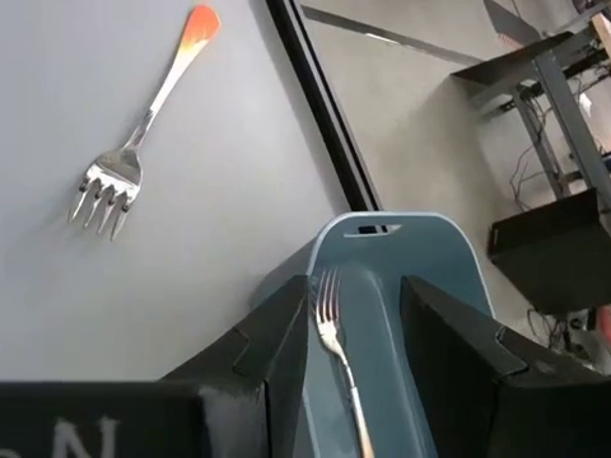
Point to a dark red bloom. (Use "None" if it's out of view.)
None
Where in the image do you see a silver fork, and how far from the camera (in m)? (Use "None" if it's out of view.)
x=331, y=333, 0.28 m
